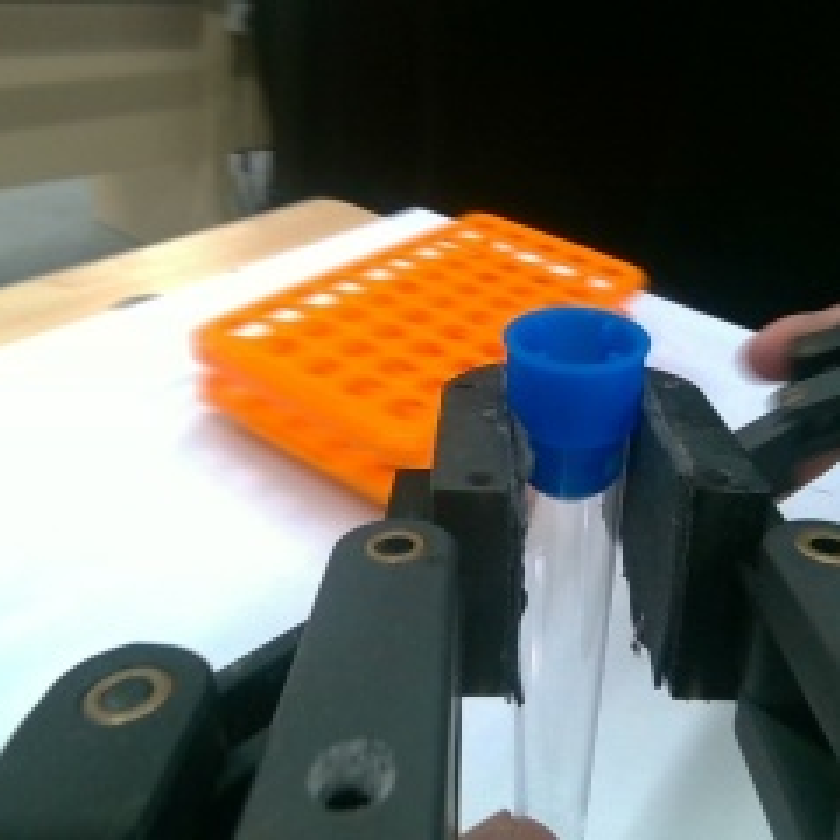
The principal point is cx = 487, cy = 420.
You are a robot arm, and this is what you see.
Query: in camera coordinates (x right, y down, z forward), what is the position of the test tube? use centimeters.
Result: (1.5, -1.2, 10.8)
